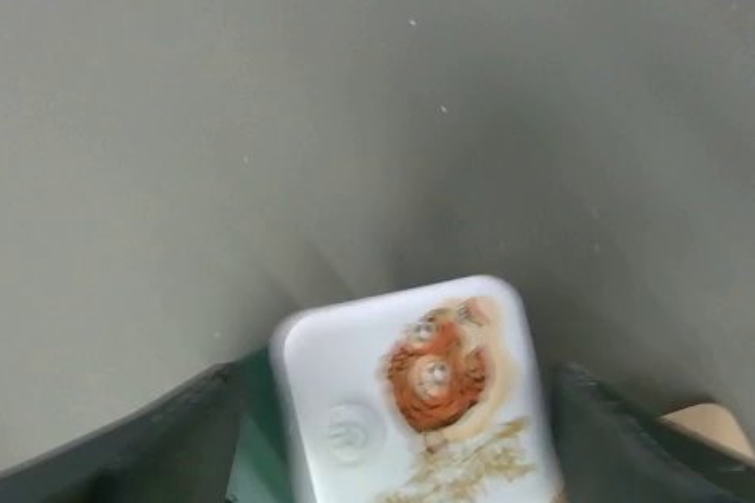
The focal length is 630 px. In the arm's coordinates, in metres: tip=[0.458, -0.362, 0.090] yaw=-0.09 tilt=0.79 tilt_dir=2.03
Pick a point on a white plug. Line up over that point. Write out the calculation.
White plug: at (412, 415)
Going straight down, the gripper lands at: (393, 378)
Error right in the image ≈ 0.009 m
Error up in the image ≈ -0.004 m
Image right, in the arm's axes = (cos(yaw), sin(yaw)) = (cos(-0.09), sin(-0.09)) = (0.996, -0.090)
Image up, in the arm's axes = (-sin(yaw), cos(yaw)) = (0.090, 0.996)
Move = error right * image right + error up * image up = 0.009 * (0.996, -0.090) + (-0.004) * (0.090, 0.996) = (0.009, -0.005) m
Target = tip + move = (0.458, -0.362) + (0.009, -0.005) = (0.467, -0.367) m
Length of the move = sqrt(0.009^2 + (-0.005)^2) = 0.010 m
Lined up before the move (within 0.02 m)? 0.010 < 0.02, so yes
